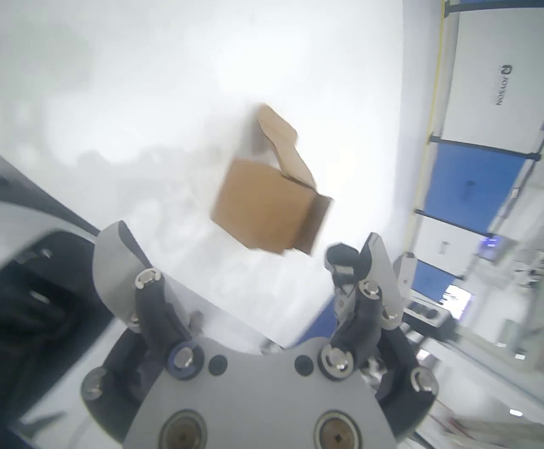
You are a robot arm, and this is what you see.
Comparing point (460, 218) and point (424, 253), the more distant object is point (424, 253).
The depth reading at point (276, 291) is 43cm.
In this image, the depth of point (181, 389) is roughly 5cm.
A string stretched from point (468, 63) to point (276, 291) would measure 316cm.
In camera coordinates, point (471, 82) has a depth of 195cm.
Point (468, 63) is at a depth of 188cm.
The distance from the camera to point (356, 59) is 31cm.
